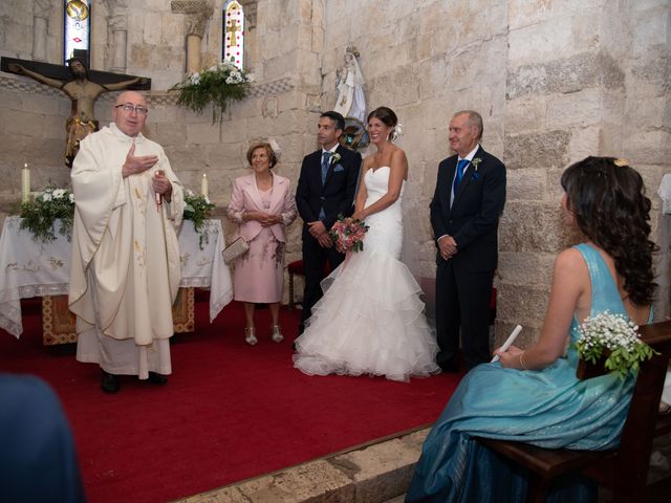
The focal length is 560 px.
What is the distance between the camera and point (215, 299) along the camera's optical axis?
4848 millimetres

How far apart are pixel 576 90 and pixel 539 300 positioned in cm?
143

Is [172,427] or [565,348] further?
[172,427]

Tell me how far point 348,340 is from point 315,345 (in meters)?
0.26

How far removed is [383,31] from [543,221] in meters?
3.33

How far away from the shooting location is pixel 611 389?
202 cm

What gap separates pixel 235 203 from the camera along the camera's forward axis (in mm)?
5016

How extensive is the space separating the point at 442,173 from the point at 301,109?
3.28 m

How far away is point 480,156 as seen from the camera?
4.06 metres

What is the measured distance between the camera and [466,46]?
5.31m

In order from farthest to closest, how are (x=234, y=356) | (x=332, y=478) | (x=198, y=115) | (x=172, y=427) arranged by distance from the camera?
(x=198, y=115), (x=234, y=356), (x=172, y=427), (x=332, y=478)

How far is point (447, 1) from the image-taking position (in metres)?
5.50

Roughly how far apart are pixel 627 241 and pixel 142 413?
2671 millimetres

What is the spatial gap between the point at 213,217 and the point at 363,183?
373 centimetres

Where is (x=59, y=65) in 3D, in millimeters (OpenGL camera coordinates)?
(-3821, 2574, -7766)

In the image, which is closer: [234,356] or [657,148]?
[657,148]

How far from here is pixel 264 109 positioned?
752 cm

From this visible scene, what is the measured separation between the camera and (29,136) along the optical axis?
7.84 metres

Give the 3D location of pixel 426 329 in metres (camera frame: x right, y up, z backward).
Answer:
(0.68, -0.59, -4.21)

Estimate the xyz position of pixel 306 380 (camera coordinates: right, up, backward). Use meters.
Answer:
(-0.20, -0.89, -3.88)

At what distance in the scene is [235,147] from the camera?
26.1 ft

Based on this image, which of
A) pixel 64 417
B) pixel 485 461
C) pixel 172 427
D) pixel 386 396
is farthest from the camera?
pixel 386 396

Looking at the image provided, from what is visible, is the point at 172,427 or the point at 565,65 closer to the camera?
the point at 172,427
